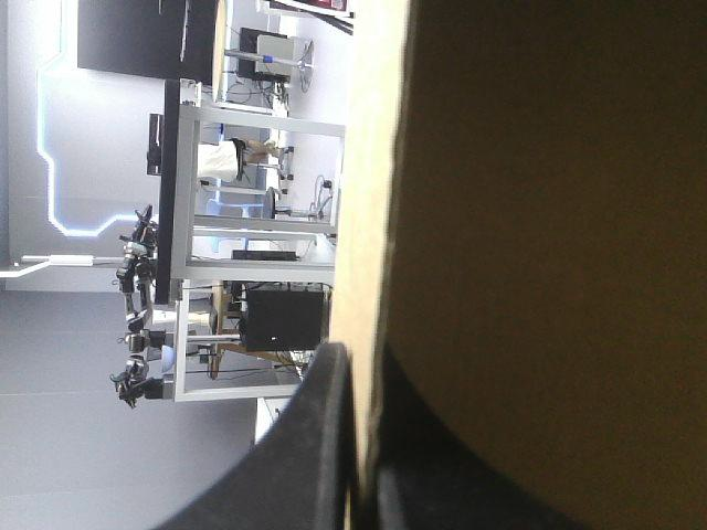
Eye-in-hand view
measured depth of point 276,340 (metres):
2.78
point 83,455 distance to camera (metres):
2.64
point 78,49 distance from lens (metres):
4.17
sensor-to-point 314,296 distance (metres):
2.79
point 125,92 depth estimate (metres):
4.36
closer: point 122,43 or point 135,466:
point 135,466
